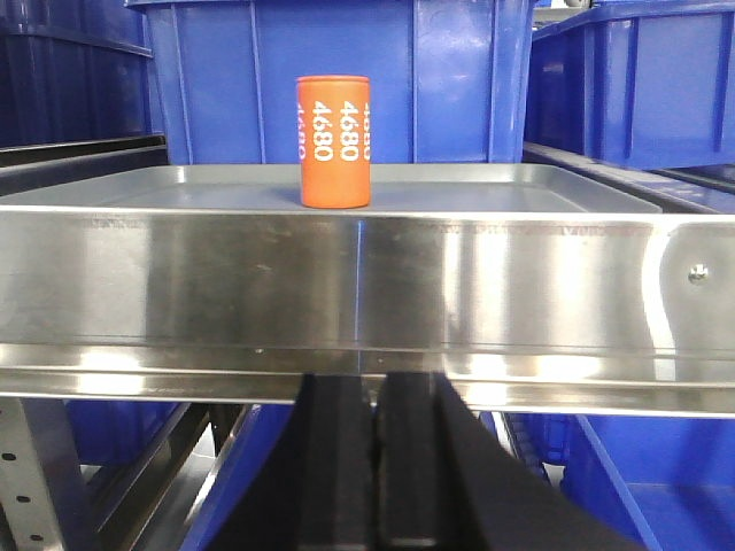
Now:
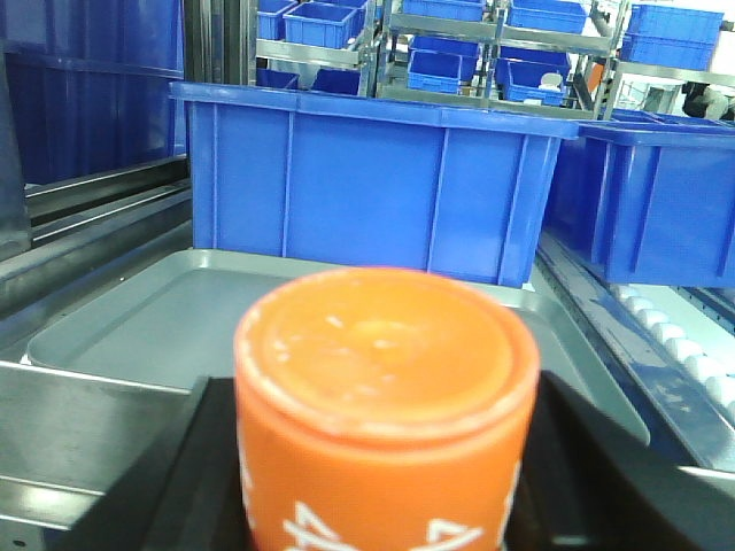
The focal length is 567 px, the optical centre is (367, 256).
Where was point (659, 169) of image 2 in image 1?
[641, 43]
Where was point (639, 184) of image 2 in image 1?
[622, 62]
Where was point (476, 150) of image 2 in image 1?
[447, 19]
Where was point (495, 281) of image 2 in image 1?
[486, 160]
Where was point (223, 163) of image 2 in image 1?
[189, 71]
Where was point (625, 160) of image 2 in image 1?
[604, 37]
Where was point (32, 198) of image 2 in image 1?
[4, 154]
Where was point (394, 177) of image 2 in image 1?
[367, 60]
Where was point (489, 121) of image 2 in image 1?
out of view
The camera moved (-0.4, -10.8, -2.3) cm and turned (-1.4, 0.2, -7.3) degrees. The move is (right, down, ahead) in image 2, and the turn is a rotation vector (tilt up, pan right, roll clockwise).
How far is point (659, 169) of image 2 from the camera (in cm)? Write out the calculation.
Match in image 1: (641, 43)
Lens distortion: small
Corrected for the turn = (641, 43) rotated by (1.4, -0.2, 7.3) degrees = (667, 64)
Shift in y = 64 - 169 = -105 px
Pixels from centre = 64 - 256 = -192 px
Depth = (focal length * move down - pixels from centre * move ahead) / shift = (567 * (-10.8) - (-192) * (-2.3)) / (-105) = (-6123.6 - 441.6) / (-105) = -6565.2 / (-105) = 62.5 cm
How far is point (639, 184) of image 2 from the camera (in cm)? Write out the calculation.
Match in image 1: (622, 62)
Lens distortion: small
Corrected for the turn = (622, 62) rotated by (1.4, -0.2, 7.3) degrees = (645, 81)
Shift in y = 81 - 184 = -103 px
Pixels from centre = 81 - 256 = -175 px
Depth = (focal length * move down - pixels from centre * move ahead) / shift = (567 * (-10.8) - (-175) * (-2.3)) / (-103) = (-6123.6 - 402.5) / (-103) = -6526.1 / (-103) = 63.4 cm
